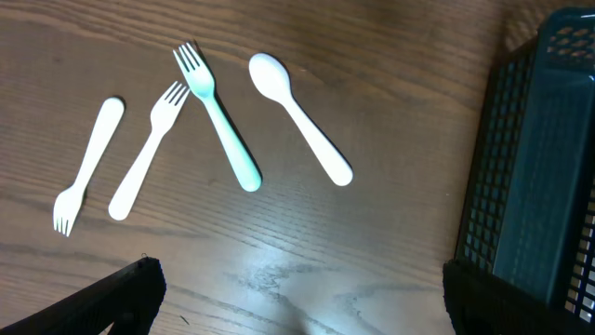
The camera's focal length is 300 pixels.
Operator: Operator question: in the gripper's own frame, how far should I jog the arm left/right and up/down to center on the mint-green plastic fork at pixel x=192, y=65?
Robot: You'd move 0.109 meters left and 0.031 meters up.
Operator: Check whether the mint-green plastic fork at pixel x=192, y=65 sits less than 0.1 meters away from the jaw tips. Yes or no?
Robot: No.
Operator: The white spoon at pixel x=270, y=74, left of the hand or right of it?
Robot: Confirmed: left.
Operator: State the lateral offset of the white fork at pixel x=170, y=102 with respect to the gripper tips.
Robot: It comes to 0.133 meters left.
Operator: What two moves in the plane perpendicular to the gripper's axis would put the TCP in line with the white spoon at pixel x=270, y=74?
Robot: The gripper should go 0.030 meters left and 0.022 meters up.
